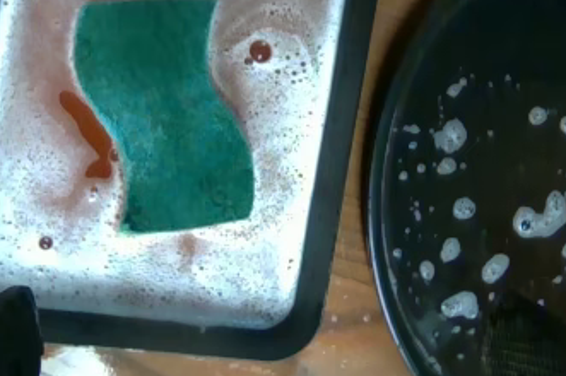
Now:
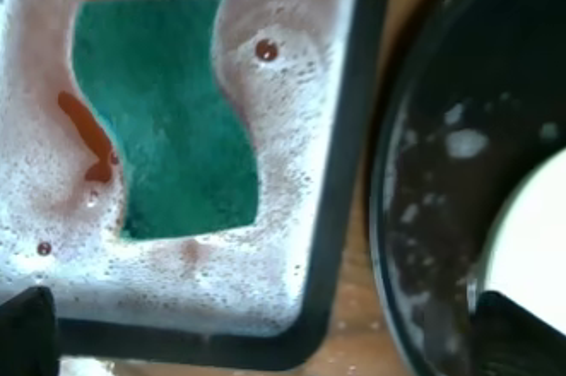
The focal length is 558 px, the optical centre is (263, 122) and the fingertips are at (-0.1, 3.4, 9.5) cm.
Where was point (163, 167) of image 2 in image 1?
[161, 163]
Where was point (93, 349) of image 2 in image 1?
[92, 340]
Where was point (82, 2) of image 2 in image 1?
[84, 4]
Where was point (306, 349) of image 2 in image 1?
[299, 341]
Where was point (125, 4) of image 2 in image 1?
[125, 6]
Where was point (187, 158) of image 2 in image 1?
[184, 154]
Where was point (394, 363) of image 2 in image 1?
[388, 356]
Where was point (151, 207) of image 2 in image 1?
[149, 202]
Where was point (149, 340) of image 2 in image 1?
[146, 332]
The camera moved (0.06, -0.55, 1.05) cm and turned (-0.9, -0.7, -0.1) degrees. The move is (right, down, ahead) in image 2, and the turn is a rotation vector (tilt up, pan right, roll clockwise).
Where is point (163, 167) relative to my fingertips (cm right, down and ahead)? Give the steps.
Match in image 1: (161, 163)
Lens distortion: small
Without the rotation = (161, 163) rotated by (0.9, 0.7, 0.1) degrees = (168, 154)
Shift in y = 154 - 167 = -13 px
Pixels from centre = 154 - 122 = 32 px
Depth = (focal length × move down - pixels from centre × move ahead) / shift = (558 × (-0.55) - 32 × 1.05) / (-13) = (-306.9 - 33.6) / (-13) = -340.5 / (-13) = 26.2 cm
Right of the camera = (x - centre x) × depth / focal length = (163 - 263) × 26.2 / 558 = -4.7 cm
Down from the camera = (y - centre y) × depth / focal length = (167 - 122) × 26.2 / 558 = 2.1 cm
From the fingertips = (right, down, depth) - fingertips = (-4.7, 2.1, 26.2) - (-0.1, 3.4, 9.5) = (-4.6, -1.3, 16.7) cm
Between the fingers? no
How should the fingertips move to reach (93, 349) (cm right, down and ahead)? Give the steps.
Match in image 1: (92, 340)
Lens distortion: small
Without the rotation = (92, 340) rotated by (0.9, 0.7, 0.1) degrees = (100, 329)
Shift in y = 329 - 349 = -20 px
Pixels from centre = 329 - 122 = 207 px
Depth = (focal length × move down - pixels from centre × move ahead) / shift = (558 × (-0.55) - 207 × 1.05) / (-20) = (-306.9 - 217.35) / (-20) = -524.25 / (-20) = 26.2 cm
Right of the camera ≈ -8.1 cm
Down from the camera ≈ 10.8 cm
From the fingertips = (right, down, depth) - fingertips = (-8.1, 10.8, 26.2) - (-0.1, 3.4, 9.5) = (-8.0, 7.4, 16.7) cm
Between the fingers? no
